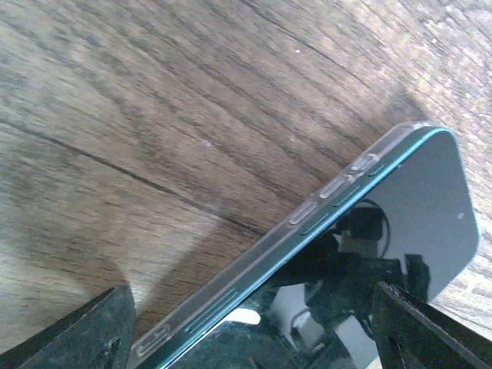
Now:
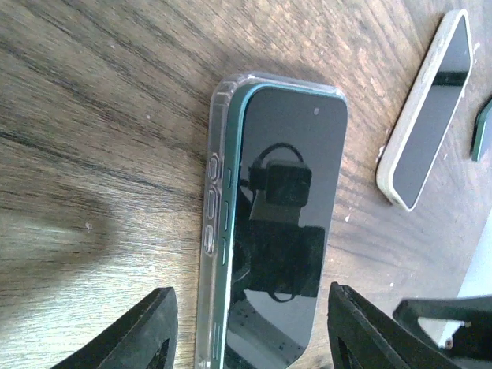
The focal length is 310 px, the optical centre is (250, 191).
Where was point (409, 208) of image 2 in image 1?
out of view
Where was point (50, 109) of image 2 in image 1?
[243, 191]
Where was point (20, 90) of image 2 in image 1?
[226, 178]
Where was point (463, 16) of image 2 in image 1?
out of view
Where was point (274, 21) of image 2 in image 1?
[433, 100]
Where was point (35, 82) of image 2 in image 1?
[236, 172]
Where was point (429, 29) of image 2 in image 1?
out of view
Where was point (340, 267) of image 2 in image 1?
hidden
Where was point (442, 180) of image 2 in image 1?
out of view
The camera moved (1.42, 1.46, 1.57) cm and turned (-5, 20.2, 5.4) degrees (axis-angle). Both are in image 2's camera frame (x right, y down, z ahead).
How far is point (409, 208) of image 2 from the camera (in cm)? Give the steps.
Same point in image 1: out of view, so can't triangulate
Estimated depth: about 26.0 cm
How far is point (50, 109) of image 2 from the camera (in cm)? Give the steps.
Same point in image 1: (243, 191)
Lens distortion: small
Corrected for the turn = (243, 191) rotated by (5, -20.2, -5.4) degrees = (126, 169)
Parallax in x = 126 - 50 = 76 px
Pixels from centre = 126 - 250 = -124 px
Depth = (focal length * move right - pixels from centre * move ahead) / parallax = (310 * 1.42 - (-124) * 1.57) / 76 = (440.2 - (-194.68)) / 76 = 634.88 / 76 = 8.4 cm
